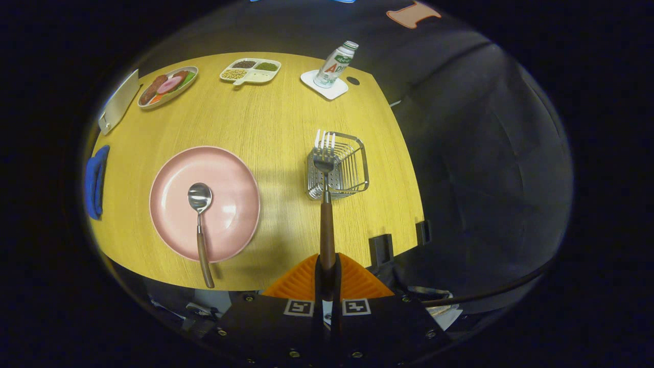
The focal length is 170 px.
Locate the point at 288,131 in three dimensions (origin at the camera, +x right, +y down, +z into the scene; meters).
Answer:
(-0.093, -0.152, 0.343)

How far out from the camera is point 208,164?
237 millimetres

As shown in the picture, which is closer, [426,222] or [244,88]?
[244,88]

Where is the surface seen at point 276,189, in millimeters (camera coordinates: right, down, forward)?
(-100, -2, 297)

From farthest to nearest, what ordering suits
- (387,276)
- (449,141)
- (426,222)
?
(387,276)
(449,141)
(426,222)

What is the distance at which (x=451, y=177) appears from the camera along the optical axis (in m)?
0.642

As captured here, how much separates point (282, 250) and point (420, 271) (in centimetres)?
109.7

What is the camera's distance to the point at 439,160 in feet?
2.211

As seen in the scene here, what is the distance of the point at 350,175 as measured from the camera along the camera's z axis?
0.358 metres

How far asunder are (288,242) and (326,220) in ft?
0.546

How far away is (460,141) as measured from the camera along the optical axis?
54.9 cm

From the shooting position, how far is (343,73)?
0.519m

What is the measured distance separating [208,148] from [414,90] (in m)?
0.905

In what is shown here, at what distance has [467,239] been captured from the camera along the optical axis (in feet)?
2.015

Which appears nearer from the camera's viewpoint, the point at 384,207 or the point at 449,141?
the point at 384,207

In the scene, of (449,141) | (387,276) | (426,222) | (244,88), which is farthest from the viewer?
(387,276)

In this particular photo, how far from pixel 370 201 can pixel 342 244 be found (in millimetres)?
132

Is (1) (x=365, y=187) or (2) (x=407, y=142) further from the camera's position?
(2) (x=407, y=142)

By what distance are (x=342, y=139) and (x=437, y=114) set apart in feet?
1.872

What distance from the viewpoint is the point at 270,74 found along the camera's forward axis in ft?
1.151

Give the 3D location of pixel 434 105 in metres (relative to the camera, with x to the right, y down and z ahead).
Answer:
(0.487, -0.465, 0.580)

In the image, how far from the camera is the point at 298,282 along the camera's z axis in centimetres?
9.3

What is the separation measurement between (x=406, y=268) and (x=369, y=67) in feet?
4.786
